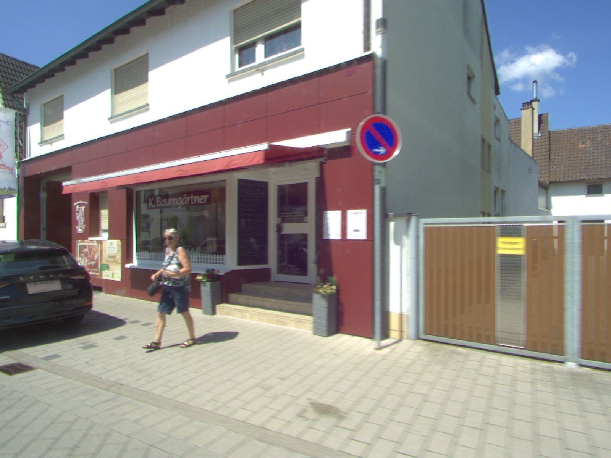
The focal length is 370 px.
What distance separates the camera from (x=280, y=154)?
19.7ft

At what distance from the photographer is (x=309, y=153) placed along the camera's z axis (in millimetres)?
6160

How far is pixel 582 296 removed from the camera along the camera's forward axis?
4.21 meters

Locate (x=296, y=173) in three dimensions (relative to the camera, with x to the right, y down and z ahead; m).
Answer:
(-0.16, -1.05, 7.39)

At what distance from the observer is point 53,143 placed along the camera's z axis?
40.8ft

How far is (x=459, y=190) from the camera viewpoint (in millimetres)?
9320

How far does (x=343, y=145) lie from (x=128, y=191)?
625cm

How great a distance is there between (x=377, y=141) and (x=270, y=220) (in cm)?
360

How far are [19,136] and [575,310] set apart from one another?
18021mm

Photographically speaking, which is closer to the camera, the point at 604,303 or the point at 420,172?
the point at 604,303

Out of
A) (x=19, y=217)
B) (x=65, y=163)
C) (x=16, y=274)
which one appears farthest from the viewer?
(x=19, y=217)

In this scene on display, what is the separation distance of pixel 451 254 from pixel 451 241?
171 millimetres

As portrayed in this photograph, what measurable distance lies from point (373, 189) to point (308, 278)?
2731mm

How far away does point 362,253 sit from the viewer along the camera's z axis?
547 centimetres

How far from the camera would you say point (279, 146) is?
633 cm

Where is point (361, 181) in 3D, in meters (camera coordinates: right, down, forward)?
(0.81, -0.65, 5.38)

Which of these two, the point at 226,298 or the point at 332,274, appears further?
the point at 226,298

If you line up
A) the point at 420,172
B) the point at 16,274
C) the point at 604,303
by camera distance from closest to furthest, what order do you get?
1. the point at 604,303
2. the point at 16,274
3. the point at 420,172

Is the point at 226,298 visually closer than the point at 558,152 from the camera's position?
Yes

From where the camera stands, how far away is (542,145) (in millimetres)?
24619

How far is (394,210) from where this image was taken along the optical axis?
5932 mm

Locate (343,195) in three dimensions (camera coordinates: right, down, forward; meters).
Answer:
(0.58, -0.49, 5.66)

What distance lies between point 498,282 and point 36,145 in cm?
1506
